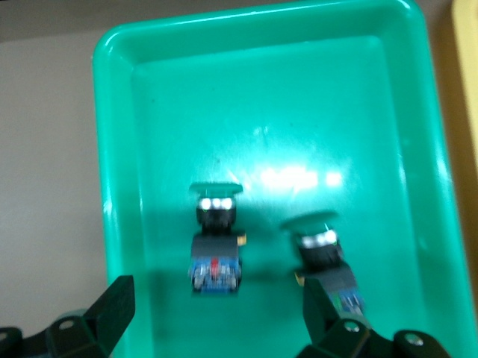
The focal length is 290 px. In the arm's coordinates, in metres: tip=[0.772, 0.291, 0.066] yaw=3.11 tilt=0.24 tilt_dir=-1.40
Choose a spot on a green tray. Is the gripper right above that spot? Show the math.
Green tray: pixel (302, 102)
Where the gripper would land: (227, 271)
Error right in the image ~ 0.061 m
Error up in the image ~ 0.130 m
Image right, in the arm's axes = (cos(yaw), sin(yaw)) = (cos(3.11), sin(3.11)) = (-1.000, 0.032)
Image up, in the arm's axes = (-sin(yaw), cos(yaw)) = (-0.032, -1.000)
Move = error right * image right + error up * image up = 0.061 * (-1.000, 0.032) + 0.130 * (-0.032, -1.000) = (-0.065, -0.128) m
New position = tip + move = (0.772, 0.291) + (-0.065, -0.128) = (0.707, 0.163) m
Length of the move = sqrt((-0.065)**2 + (-0.128)**2) = 0.144 m
Lined up (within 0.02 m)? 0.144 >= 0.02, so no
